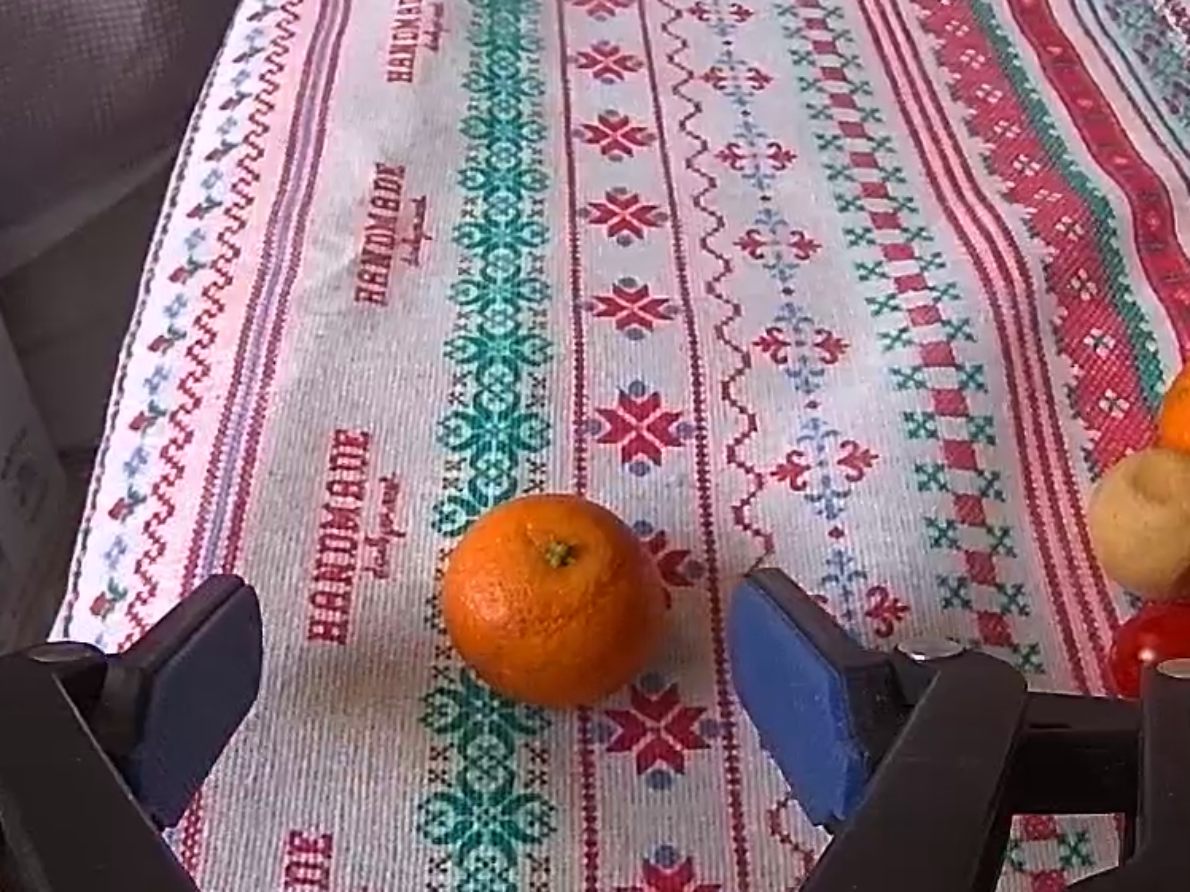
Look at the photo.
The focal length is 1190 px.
(1) is the orange at column 549, row 593 over 0.6 in wide
Return JSON.
Solution: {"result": true}
(2) Please tell me the depth of the orange at column 549, row 593 as seen from the camera. Use inches. Return JSON.
Solution: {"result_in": 6.1}
